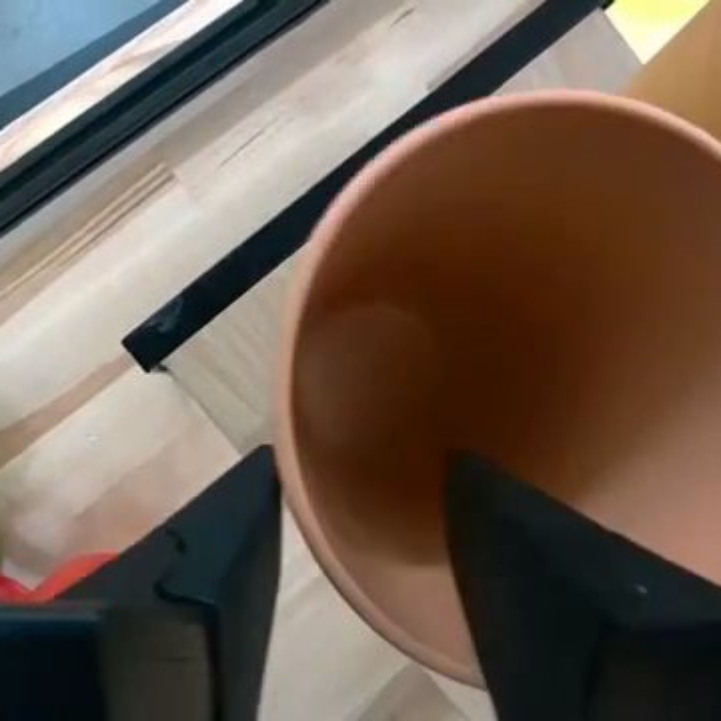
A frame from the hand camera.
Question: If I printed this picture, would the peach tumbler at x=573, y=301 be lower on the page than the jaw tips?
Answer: no

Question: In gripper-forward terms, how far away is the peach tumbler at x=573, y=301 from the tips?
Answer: 3.0 centimeters

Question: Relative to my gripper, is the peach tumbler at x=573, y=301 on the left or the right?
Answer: right

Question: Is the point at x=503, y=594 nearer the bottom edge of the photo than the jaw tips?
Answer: yes

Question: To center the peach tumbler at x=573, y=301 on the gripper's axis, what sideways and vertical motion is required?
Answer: 4.1 centimeters right and 2.3 centimeters up

